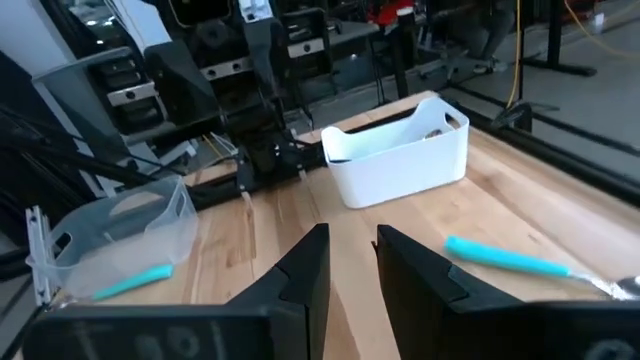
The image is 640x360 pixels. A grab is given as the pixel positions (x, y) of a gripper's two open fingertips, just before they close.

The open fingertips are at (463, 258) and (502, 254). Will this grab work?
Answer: No

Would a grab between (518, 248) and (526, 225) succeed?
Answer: No

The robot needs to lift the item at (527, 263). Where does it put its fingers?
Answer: [[492, 275], [503, 248]]

